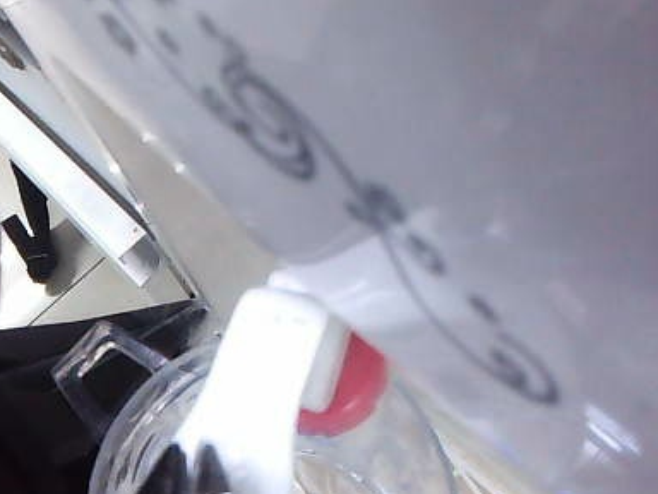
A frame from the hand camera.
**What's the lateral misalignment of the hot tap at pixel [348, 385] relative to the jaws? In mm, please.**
right: 24

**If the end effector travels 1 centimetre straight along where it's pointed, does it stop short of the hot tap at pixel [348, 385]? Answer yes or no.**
Yes

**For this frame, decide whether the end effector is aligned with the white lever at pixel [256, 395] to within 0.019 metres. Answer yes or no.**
Yes

